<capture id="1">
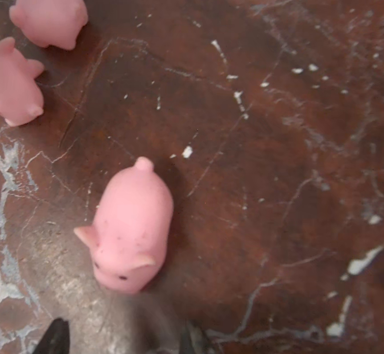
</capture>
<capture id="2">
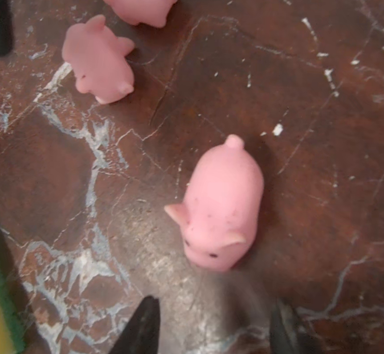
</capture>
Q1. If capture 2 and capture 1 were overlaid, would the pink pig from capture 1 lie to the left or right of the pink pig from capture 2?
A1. Left.

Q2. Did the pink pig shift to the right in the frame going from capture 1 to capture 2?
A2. Yes.

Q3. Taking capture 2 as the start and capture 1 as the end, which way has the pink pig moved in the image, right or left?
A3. Left.

